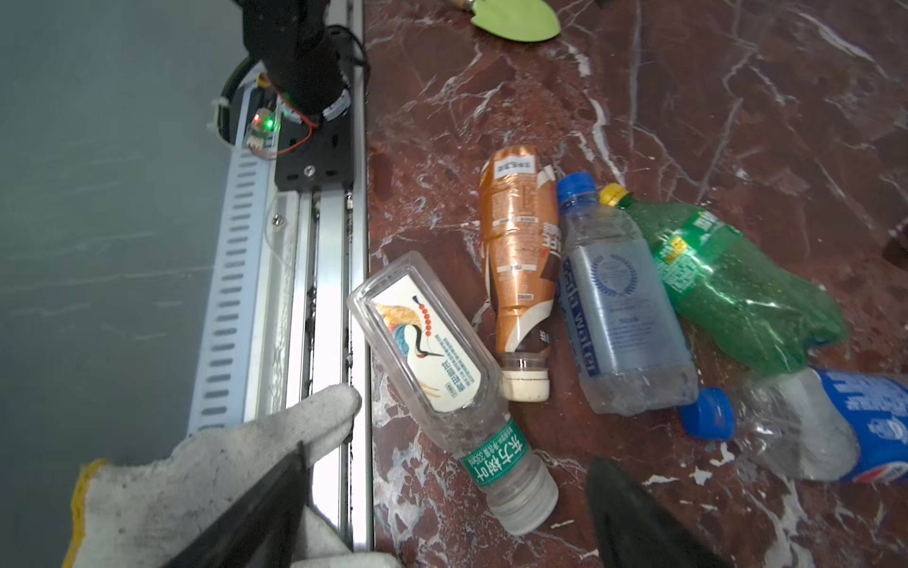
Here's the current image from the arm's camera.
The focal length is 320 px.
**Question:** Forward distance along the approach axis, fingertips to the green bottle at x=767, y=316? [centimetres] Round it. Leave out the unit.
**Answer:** 10

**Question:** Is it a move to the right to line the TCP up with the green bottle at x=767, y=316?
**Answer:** Yep.

